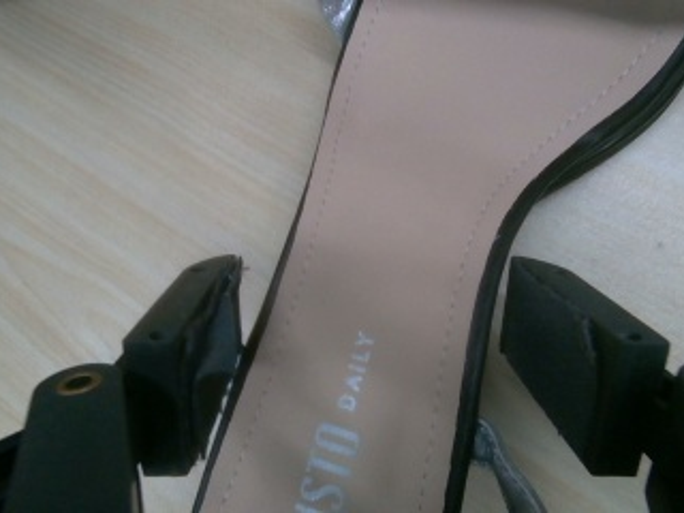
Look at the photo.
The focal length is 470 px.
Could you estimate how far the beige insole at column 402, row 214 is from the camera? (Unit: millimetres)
108 mm.
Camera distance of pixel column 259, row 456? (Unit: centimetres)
9.7 cm.
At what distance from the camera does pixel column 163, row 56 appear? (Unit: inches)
6.1 in.
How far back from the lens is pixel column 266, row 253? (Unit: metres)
0.146 m.
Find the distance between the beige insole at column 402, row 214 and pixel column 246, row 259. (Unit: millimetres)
61 mm.
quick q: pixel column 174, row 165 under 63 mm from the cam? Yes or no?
No.
